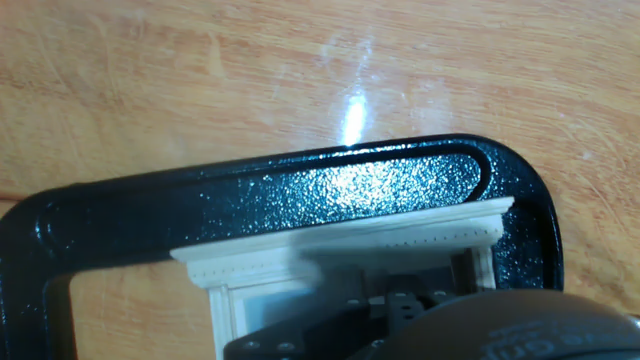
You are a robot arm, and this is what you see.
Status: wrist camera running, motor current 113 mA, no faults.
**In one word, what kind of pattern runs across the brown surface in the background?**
Grain

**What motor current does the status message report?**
The motor current is reported as 113 mA.

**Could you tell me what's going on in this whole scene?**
A glossy black frame-like object with rounded corners lies on a wooden surface, with a cream-coloured moulded piece resting against it. A dark gripper with a rounded body reaches in from the bottom edge. A bright light reflects off the black object and the surface behind it.

**I'd like the distance from the camera to the point near (x=299, y=195). (in millimeters)**
232 mm

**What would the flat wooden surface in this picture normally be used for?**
It looks like a tabletop or floor, which is normally used to hold things up.

**What's the range from the camera to the spot at pixel (x=341, y=225) in millimeters?**
213 mm

